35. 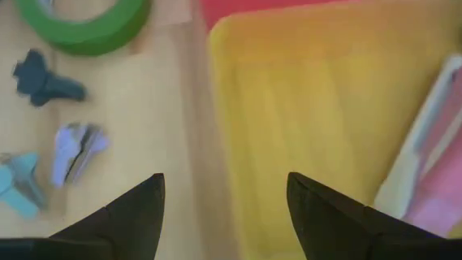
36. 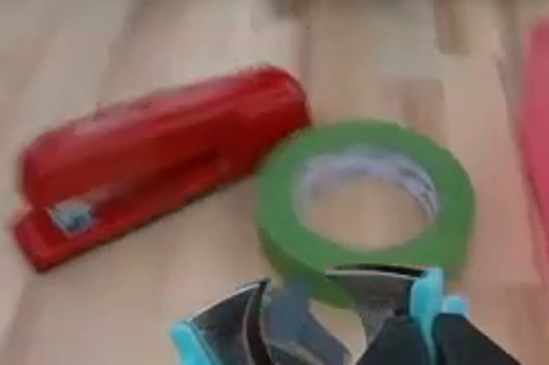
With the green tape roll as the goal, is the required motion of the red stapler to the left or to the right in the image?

Right.

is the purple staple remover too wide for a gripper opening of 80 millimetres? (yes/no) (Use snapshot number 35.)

No.

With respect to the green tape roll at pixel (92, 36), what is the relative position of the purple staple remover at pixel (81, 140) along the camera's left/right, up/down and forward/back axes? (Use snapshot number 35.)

4 millimetres left, 89 millimetres down, 11 millimetres back.

